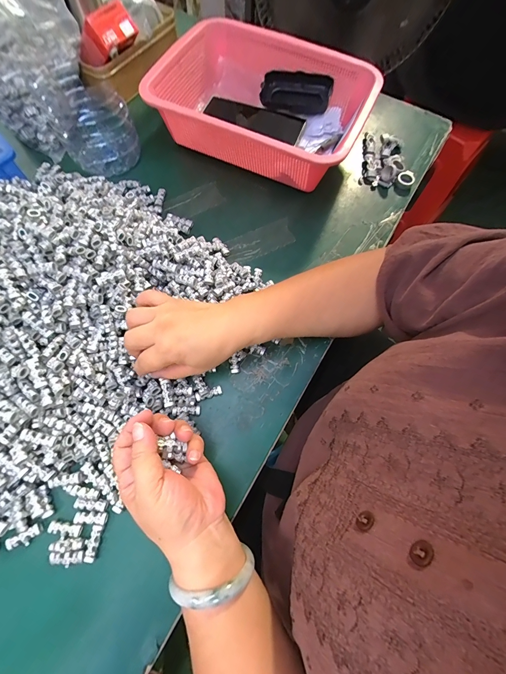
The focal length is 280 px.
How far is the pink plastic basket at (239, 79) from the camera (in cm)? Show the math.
Endpoints: (157, 61), (358, 137)
Physical span ~ 33.2 cm
Span in the image = sqrt((358 - 157)**2 + (137 - 61)**2) = 215 px
Depth = focal length * physical span / span in the image = 280 * 33.2 / 215 = 43.2 cm
